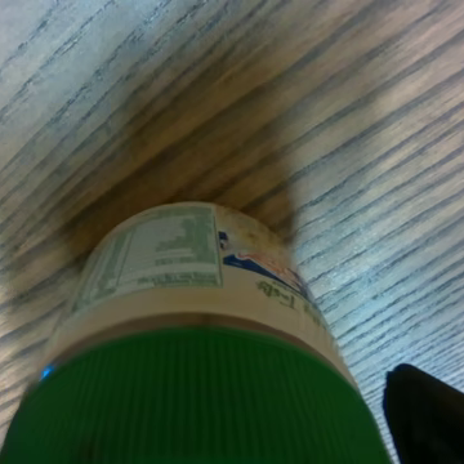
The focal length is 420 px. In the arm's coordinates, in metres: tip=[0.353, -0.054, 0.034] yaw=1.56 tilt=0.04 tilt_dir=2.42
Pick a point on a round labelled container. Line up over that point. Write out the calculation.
Round labelled container: at (195, 371)
Spot straight below the gripper: (187, 289)
Gap right in the image ≈ 0.001 m
Gap up in the image ≈ 0.024 m, ignoring height (the point only appears below the landing spot because of the viewpoint)
Image right, in the arm's axes = (cos(yaw), sin(yaw)) = (cos(1.56), sin(1.56)) = (0.011, 1.000)
Image up, in the arm's axes = (-sin(yaw), cos(yaw)) = (-1.000, 0.011)
Move = gap right · image right + gap up · image up = 0.001 · (0.011, 1.000) + 0.024 · (-1.000, 0.011) = (-0.024, 0.001) m
Goal = tip + move = (0.353, -0.054) + (-0.024, 0.001) = (0.329, -0.053) m
Distance to move = √((-0.024)² + 0.001²) = 0.024 m
Already lined up (within 0.02 m)? 0.024 ≥ 0.02, so no
